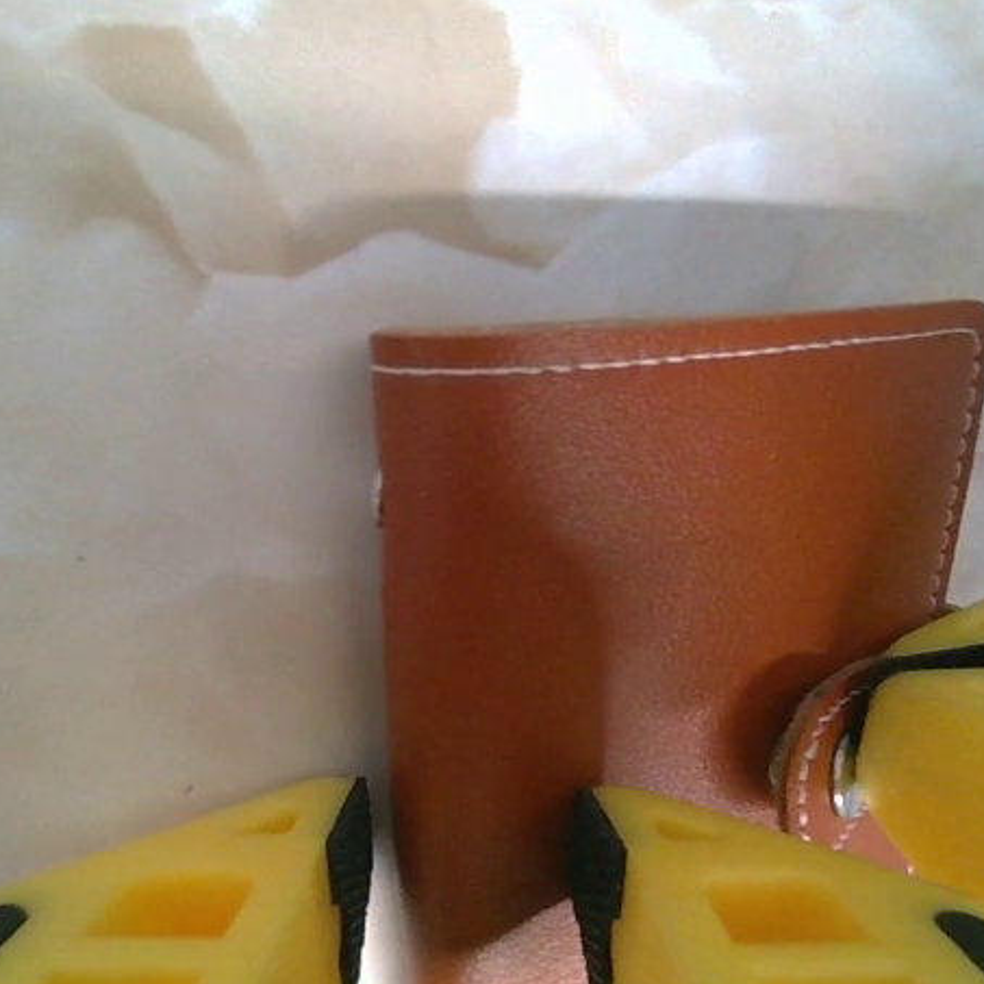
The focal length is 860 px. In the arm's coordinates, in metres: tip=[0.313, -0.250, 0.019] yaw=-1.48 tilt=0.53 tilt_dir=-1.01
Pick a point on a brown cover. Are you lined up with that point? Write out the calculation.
Brown cover: pixel (652, 524)
Where the gripper would land: (479, 823)
Offset right in the picture ≈ 0.015 m
Offset up in the picture ≈ 0.035 m
Picture right, in the arm's axes = (cos(yaw), sin(yaw)) = (cos(-1.48), sin(-1.48)) = (0.091, -0.996)
Picture up, in the arm's axes = (-sin(yaw), cos(yaw)) = (0.996, 0.091)
Move = offset right * picture right + offset up * picture up = 0.015 * (0.091, -0.996) + 0.035 * (0.996, 0.091) = (0.036, -0.012) m
Goal = tip + move = (0.313, -0.250) + (0.036, -0.012) = (0.349, -0.262) m
Length of the move = sqrt(0.036^2 + (-0.012)^2) = 0.038 m
Lined up (within 0.02 m)? 0.038 >= 0.02, so no
